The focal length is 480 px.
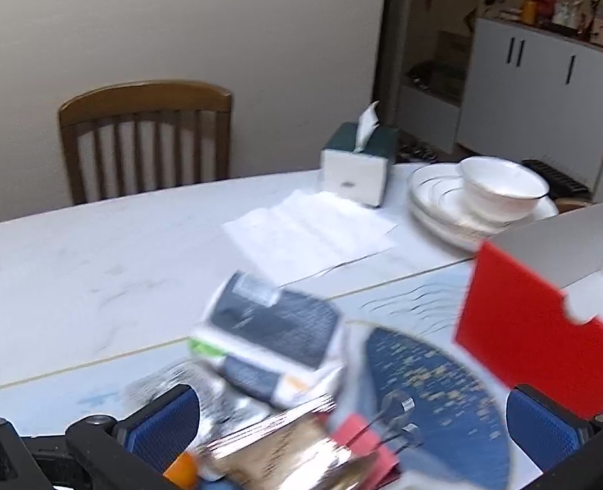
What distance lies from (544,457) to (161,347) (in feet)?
1.155

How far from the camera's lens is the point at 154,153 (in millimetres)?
1239

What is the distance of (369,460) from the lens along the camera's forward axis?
270mm

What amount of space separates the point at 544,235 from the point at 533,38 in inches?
86.90

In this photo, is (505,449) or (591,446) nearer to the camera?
(591,446)

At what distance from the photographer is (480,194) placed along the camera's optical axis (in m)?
0.529

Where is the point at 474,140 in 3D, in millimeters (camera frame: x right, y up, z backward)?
(1007, 632, -2658)

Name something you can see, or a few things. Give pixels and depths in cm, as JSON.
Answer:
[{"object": "foil wrapper", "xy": [289, 462], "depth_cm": 26.6}]

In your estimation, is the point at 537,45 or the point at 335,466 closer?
the point at 335,466

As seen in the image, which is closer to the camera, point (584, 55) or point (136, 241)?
point (136, 241)

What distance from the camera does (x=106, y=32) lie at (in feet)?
3.428

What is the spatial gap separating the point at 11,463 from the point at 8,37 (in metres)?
1.216

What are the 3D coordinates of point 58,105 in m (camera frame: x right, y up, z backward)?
(-0.626, 0.360, -1.075)

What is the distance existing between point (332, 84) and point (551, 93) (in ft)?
4.453

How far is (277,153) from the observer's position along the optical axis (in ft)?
4.717

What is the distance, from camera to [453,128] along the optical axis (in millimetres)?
2796

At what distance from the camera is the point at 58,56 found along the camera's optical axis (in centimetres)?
101.6

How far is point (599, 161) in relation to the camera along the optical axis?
1899 mm
